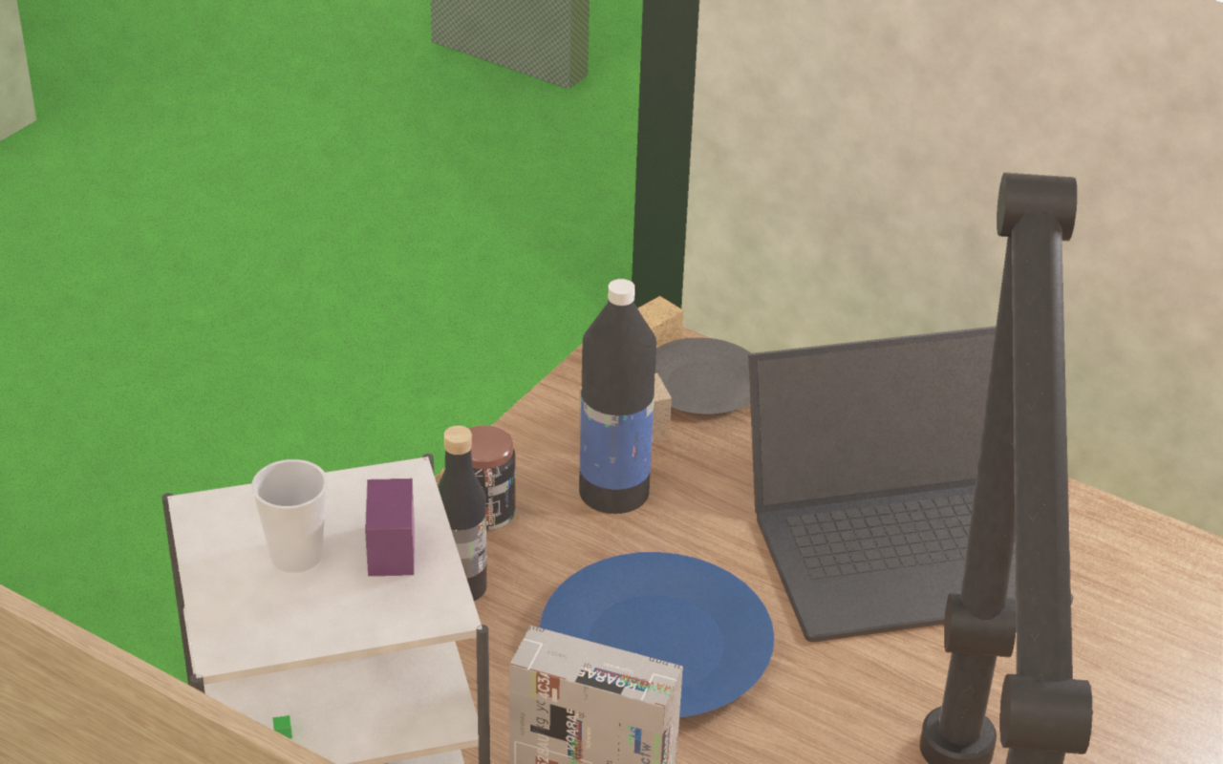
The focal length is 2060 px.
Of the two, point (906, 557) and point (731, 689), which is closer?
point (731, 689)

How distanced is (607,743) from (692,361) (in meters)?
0.840

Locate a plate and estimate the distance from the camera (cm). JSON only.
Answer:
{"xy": [671, 621], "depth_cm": 238.2}

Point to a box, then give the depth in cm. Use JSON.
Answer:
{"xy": [390, 527], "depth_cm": 194.9}

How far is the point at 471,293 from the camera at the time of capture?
436.1 cm

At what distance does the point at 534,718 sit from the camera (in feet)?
6.740

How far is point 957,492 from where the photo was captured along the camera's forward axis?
2565mm

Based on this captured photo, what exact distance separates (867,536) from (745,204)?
2.034 ft

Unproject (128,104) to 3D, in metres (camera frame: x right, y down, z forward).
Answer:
(-1.159, -0.666, 4.942)

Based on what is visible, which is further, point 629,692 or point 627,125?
point 627,125

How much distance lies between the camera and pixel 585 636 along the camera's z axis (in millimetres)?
2357

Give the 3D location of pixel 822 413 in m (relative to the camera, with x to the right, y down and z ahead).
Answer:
(0.257, 0.039, 2.508)

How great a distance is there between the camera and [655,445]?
2.641 metres

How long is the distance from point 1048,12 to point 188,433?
2.066 meters

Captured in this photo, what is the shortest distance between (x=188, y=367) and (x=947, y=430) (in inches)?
79.88

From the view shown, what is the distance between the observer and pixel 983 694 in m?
2.160

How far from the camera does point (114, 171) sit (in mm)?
4704

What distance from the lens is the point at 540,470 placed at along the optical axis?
259.6 cm

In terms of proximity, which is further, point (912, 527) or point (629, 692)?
point (912, 527)
